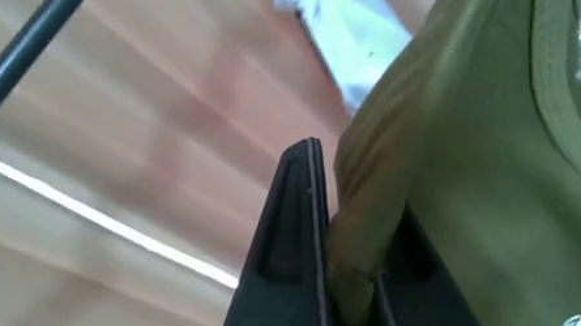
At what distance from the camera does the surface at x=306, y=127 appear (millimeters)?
852 millimeters.
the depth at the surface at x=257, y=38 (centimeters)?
75.0 centimeters.
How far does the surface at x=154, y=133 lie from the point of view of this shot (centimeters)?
69.5 centimeters.
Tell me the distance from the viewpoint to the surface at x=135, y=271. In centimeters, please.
73.6 centimeters.
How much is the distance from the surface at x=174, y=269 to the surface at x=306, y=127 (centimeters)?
36.9 centimeters.
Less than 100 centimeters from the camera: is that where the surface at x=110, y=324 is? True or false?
True.
